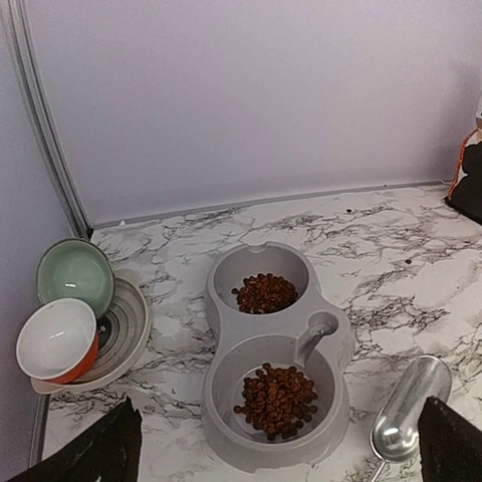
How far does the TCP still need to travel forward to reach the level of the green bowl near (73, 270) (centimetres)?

approx. 30 centimetres

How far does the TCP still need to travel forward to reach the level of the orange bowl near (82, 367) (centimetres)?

approx. 18 centimetres

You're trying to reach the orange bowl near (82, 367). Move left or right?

left

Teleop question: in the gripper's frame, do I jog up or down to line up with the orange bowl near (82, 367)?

down

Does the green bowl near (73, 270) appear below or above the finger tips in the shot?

above

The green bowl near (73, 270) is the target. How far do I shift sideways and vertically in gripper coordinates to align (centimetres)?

29 centimetres left, then 12 centimetres down

